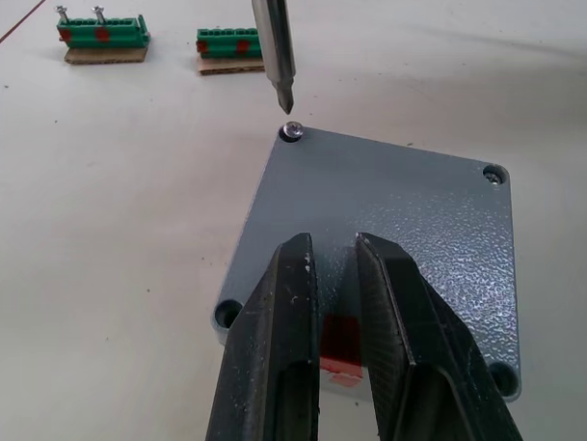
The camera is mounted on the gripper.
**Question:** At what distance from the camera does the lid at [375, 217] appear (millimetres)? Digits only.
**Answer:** 109

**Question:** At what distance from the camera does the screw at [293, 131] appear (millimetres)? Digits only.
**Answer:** 123

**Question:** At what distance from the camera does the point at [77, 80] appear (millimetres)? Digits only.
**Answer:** 219

